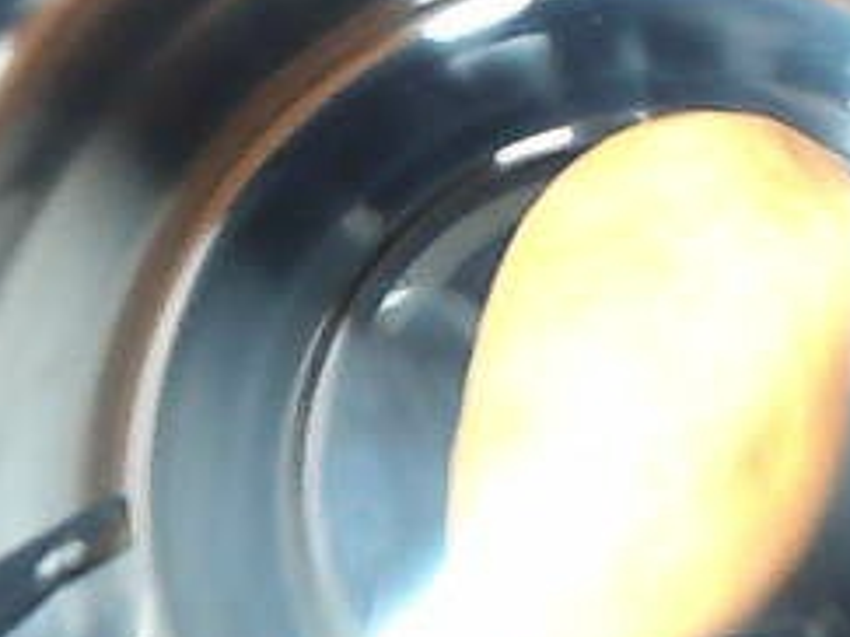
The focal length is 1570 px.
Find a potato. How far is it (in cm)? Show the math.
Pixel: (659, 397)
Edge pixels: (466, 373), (844, 448)
Size in the image = √((844 - 466)² + (448 - 373)²) = 385 px
Physical size ≈ 5.8 cm
Depth = focal length × physical size / size in the image = 1570 × 5.8 / 385 = 23.7 cm
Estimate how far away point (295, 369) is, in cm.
29.9
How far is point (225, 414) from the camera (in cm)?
29.3
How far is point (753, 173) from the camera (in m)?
0.232
